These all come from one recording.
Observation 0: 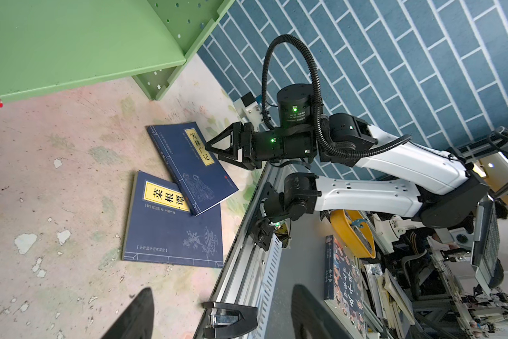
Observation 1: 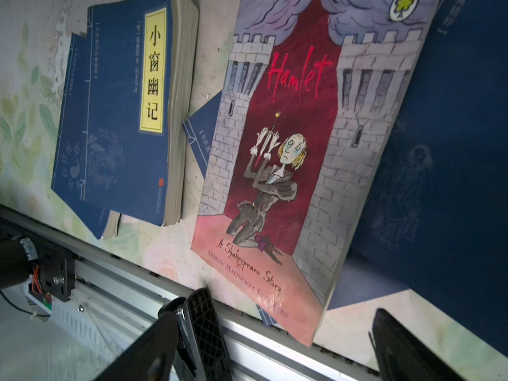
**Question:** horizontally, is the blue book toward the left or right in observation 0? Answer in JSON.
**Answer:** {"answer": "left"}

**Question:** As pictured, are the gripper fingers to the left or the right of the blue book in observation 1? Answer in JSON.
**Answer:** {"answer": "left"}

